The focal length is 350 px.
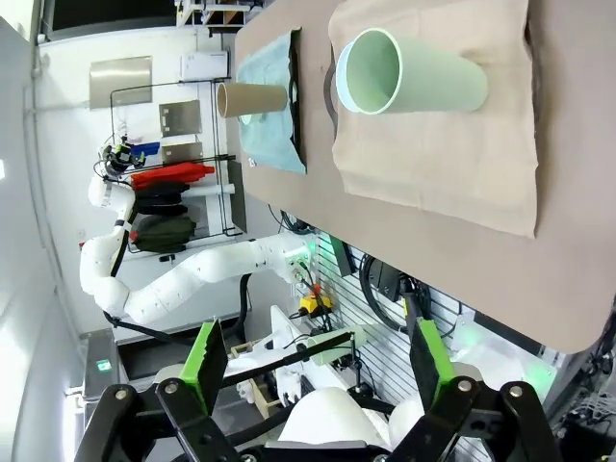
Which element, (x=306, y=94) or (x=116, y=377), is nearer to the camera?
(x=306, y=94)

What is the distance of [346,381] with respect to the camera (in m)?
1.084

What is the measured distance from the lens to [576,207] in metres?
0.295

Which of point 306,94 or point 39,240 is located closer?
point 306,94

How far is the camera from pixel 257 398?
2.971 meters

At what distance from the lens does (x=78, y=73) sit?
3148mm

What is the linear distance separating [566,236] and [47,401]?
3.646 metres

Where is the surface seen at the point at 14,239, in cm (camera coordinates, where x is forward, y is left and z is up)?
(242.2, 279.6, -0.3)

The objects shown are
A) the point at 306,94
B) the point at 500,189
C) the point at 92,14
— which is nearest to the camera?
the point at 500,189

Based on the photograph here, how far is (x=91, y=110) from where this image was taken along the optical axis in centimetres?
337.8

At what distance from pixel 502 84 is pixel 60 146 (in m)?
4.491

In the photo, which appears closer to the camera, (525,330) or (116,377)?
(525,330)

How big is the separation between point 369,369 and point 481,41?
914 millimetres

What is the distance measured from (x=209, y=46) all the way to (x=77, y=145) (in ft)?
6.696

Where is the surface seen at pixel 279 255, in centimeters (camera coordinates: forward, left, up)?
(114.1, 10.9, -5.5)

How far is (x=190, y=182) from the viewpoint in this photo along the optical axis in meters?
3.994

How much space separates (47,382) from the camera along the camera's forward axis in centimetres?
242.6

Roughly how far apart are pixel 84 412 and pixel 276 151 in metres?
3.492

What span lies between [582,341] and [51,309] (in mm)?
4330

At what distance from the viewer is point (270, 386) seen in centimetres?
311.6

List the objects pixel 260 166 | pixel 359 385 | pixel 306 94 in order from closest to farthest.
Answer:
pixel 306 94, pixel 359 385, pixel 260 166

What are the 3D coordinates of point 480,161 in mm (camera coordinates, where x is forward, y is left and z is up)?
(381, -203, 94)

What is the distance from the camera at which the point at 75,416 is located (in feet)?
8.541
